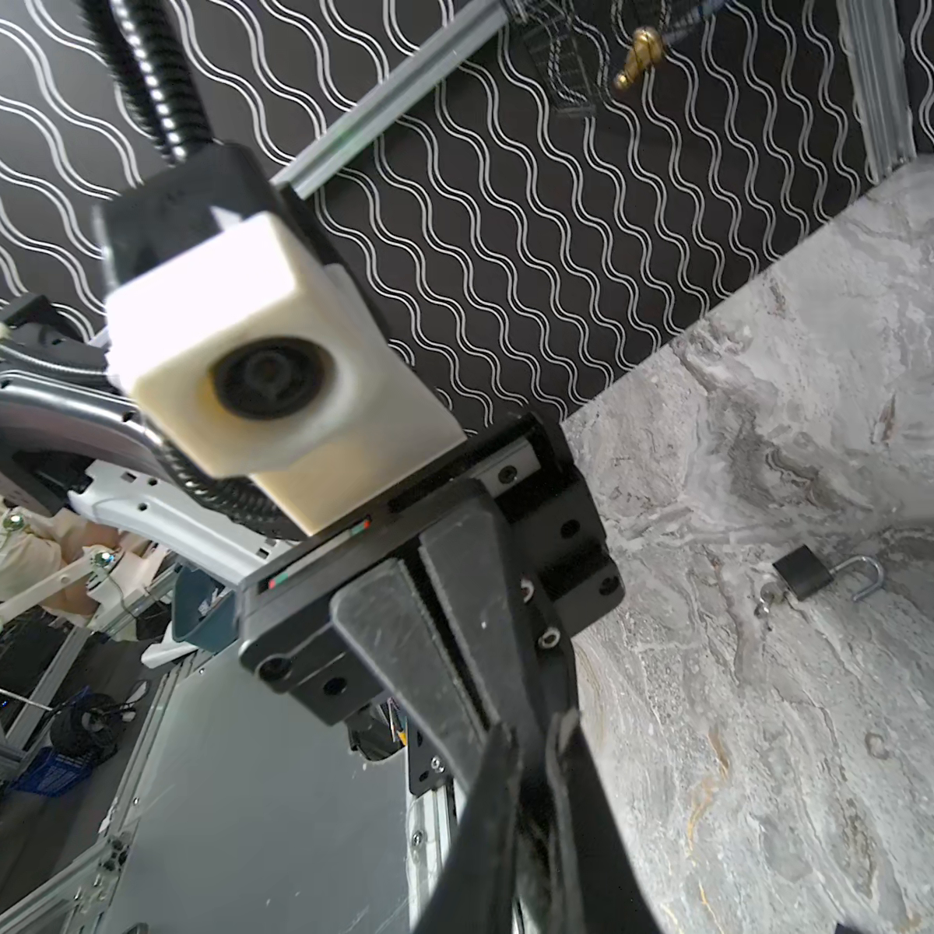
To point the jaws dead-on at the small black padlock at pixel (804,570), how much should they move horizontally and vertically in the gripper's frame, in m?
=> 0.197 m right, 0.153 m down
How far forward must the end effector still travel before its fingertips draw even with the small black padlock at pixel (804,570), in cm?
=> About 23.8 cm
